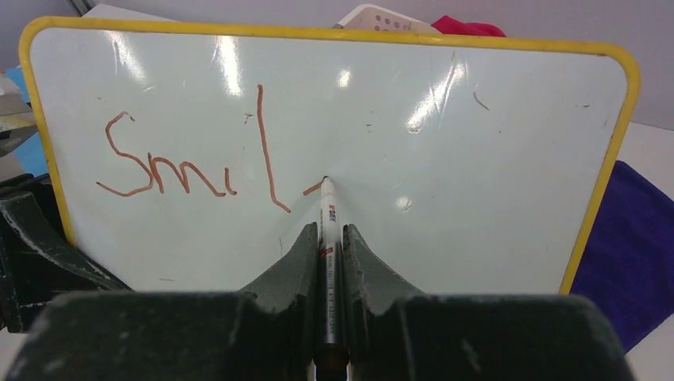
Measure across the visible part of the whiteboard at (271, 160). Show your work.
Real size ≈ 34.9 cm
Edge pixels: (47, 152), (609, 172)
Apparent size = sqrt((609 - 47)^2 + (172 - 152)^2) = 562 px
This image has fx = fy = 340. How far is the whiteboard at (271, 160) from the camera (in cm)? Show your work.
Depth = focal length * real size / apparent size = 340 * 34.9 / 562 = 21.1 cm
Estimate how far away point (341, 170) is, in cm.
20.9
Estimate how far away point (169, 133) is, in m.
0.212
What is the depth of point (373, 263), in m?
0.098
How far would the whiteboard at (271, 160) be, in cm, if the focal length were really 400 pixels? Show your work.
Depth = focal length * real size / apparent size = 400 * 34.9 / 562 = 24.8 cm
